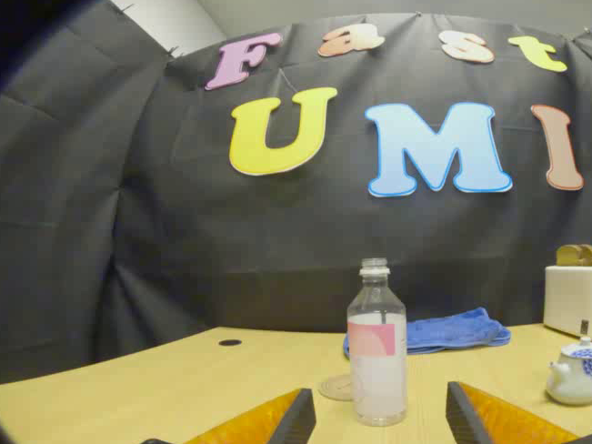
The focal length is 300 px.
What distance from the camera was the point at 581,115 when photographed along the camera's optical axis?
1.779 feet

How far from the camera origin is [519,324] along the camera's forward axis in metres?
0.523

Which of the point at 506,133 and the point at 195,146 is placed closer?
the point at 506,133

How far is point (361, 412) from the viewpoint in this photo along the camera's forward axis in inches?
9.88

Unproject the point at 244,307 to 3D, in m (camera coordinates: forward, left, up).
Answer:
(0.804, 0.160, -0.274)

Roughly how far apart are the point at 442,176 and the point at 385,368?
1.892ft

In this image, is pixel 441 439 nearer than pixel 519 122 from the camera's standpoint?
Yes

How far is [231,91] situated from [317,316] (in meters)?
0.930

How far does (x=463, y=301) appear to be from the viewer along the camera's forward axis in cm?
59.3

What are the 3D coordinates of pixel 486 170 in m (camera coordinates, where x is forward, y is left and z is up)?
(0.616, -0.471, 0.170)

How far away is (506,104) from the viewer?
632mm

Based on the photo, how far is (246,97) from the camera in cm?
94.3

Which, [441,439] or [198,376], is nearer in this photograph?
[441,439]

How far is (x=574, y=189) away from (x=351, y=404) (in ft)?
2.725

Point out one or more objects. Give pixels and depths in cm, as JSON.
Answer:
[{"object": "round coaster", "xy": [339, 385], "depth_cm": 37.2}]

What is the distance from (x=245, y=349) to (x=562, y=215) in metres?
0.908

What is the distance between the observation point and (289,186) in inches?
31.55

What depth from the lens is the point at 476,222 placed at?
606 millimetres
